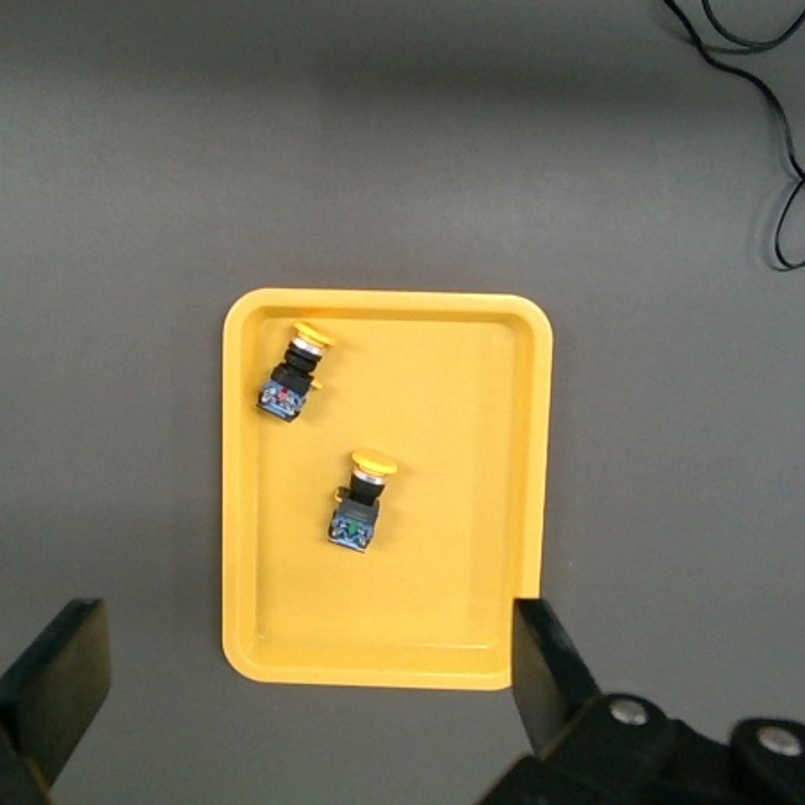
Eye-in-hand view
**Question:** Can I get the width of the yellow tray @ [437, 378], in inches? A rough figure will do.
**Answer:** 10in

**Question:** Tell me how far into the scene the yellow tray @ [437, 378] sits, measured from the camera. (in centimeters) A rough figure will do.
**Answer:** 58cm

